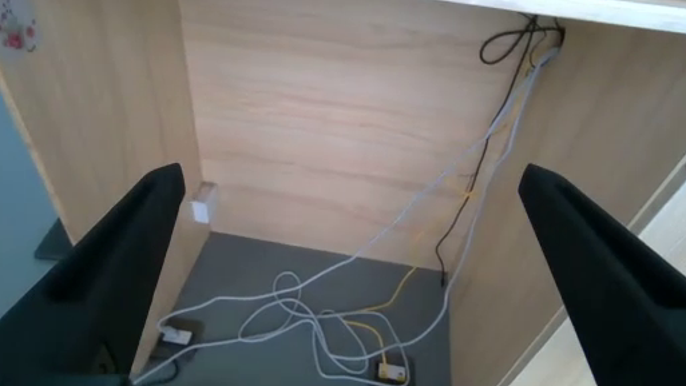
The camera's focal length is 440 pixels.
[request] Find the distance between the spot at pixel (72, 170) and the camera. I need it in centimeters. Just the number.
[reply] 66.5
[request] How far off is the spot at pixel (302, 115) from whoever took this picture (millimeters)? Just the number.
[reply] 1049
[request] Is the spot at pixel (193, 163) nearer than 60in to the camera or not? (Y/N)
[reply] Y
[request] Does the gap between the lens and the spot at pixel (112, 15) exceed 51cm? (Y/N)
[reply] Y
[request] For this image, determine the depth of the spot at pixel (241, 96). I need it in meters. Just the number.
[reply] 1.038
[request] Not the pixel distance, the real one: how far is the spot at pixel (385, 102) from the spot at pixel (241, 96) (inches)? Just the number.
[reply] 13.2
